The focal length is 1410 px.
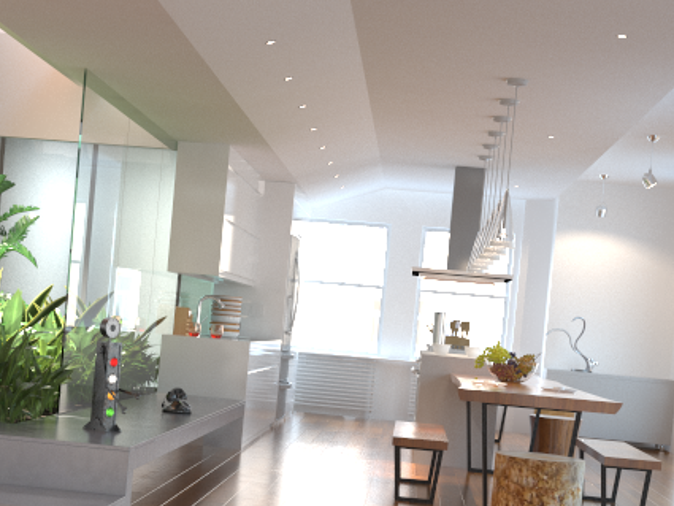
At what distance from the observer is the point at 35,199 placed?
11327mm

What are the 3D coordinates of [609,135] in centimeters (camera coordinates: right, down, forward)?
(196, -84, 1037)

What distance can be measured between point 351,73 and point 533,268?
285 inches

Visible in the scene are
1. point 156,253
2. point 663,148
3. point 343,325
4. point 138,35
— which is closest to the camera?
point 138,35

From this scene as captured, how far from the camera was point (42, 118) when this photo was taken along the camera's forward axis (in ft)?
37.0

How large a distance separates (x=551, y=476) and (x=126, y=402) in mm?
3179

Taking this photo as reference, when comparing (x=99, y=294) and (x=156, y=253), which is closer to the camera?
(x=99, y=294)

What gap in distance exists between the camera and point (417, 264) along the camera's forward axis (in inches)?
613

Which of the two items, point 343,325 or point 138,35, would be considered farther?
point 343,325

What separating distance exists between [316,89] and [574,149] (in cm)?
319

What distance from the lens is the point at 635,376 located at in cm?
1452

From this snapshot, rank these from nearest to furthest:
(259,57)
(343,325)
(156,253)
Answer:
1. (259,57)
2. (156,253)
3. (343,325)

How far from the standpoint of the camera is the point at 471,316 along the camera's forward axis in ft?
51.2

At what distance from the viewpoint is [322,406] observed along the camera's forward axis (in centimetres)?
1552

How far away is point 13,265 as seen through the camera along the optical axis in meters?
11.3

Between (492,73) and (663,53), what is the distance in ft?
3.98

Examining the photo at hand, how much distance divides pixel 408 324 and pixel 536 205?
6.20 ft

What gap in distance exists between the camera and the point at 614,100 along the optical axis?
29.3 ft

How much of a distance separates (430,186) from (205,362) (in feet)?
16.5

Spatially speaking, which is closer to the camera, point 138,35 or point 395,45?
point 138,35

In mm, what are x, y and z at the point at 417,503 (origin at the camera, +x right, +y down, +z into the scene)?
(470, 1454, 8107)

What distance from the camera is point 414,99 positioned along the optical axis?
9.46 meters

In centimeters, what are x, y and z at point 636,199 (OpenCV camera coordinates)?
(312, -55, 1493)
